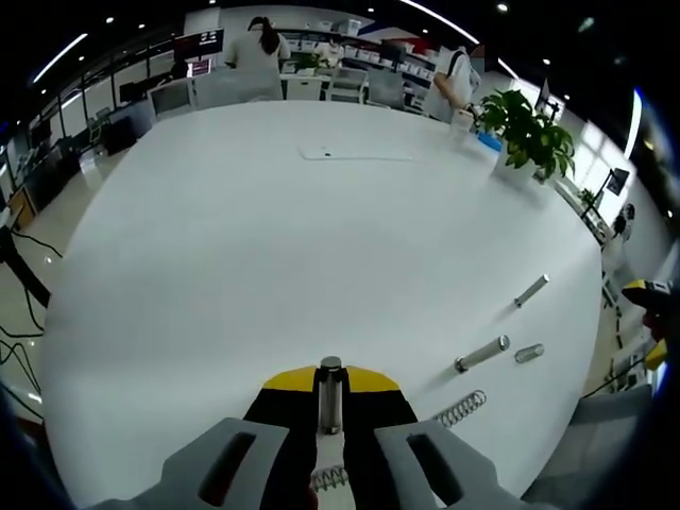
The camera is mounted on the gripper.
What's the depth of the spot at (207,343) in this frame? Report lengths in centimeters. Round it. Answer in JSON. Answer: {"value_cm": 15}
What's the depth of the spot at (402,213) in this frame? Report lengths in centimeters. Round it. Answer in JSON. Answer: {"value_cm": 30}
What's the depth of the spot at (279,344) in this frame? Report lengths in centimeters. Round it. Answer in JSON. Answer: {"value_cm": 16}
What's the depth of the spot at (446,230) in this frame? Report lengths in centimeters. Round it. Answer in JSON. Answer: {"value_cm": 29}
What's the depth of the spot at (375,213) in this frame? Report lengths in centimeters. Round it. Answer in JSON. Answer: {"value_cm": 29}
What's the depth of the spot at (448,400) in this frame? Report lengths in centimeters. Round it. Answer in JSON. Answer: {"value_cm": 15}
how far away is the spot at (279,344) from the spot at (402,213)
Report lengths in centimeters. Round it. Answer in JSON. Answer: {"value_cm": 23}
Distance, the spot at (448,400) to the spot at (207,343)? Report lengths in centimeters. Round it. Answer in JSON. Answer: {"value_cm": 21}
